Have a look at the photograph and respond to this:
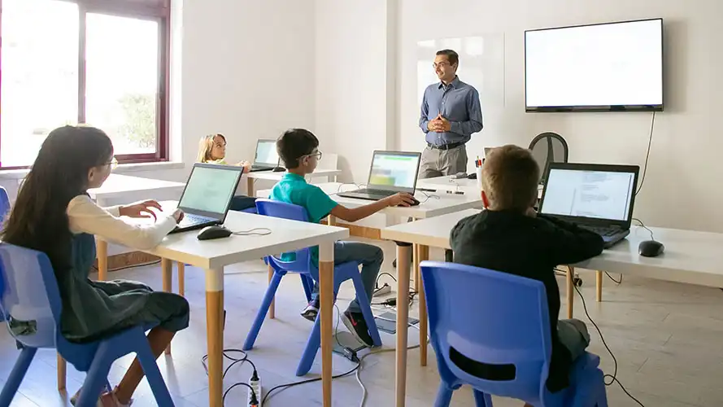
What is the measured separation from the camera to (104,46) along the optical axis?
201 inches

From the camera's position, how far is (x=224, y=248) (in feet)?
6.77

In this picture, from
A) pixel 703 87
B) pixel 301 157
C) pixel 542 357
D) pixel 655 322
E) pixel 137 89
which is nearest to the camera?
pixel 542 357

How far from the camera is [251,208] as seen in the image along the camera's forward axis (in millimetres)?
4305

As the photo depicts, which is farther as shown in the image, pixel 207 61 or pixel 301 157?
pixel 207 61

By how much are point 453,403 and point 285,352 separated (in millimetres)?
917

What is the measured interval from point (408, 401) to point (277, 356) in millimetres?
762

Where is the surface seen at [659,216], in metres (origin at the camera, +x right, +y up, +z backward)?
(2.14, -0.09, -4.68)

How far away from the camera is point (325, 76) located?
6516 mm

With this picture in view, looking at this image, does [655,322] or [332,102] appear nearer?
[655,322]

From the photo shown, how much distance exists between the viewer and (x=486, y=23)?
5.36 meters

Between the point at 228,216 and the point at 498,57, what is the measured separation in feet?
10.9

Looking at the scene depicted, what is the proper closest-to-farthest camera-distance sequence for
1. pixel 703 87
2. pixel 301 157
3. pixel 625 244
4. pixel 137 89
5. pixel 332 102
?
pixel 625 244 < pixel 301 157 < pixel 703 87 < pixel 137 89 < pixel 332 102

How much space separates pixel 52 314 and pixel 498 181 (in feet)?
4.35

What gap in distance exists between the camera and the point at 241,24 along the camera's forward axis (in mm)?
5824

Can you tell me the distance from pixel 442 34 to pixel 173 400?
13.4ft

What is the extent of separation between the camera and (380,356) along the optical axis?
119 inches

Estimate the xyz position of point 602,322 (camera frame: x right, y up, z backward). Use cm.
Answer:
(133, -66, -361)

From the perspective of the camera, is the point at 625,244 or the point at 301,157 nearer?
the point at 625,244

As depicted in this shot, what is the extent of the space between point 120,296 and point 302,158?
3.58 ft

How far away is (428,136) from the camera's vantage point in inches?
201

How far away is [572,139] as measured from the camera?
16.4 ft

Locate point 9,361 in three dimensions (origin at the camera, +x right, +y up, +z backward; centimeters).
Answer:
(-161, -72, -298)
